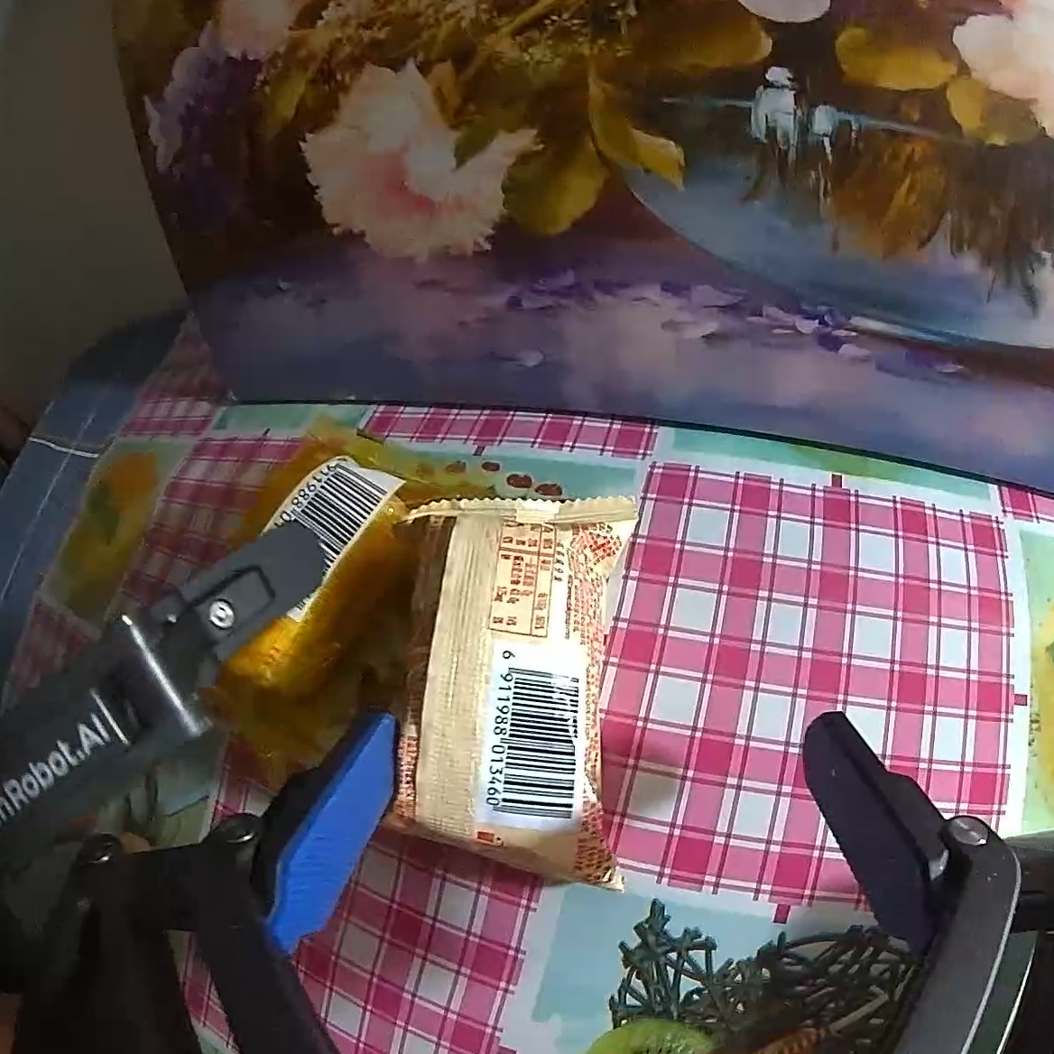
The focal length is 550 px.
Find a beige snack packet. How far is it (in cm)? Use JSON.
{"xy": [500, 775], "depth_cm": 10.9}
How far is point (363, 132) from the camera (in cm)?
12.8
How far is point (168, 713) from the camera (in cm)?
6.1
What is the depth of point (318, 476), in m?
0.15
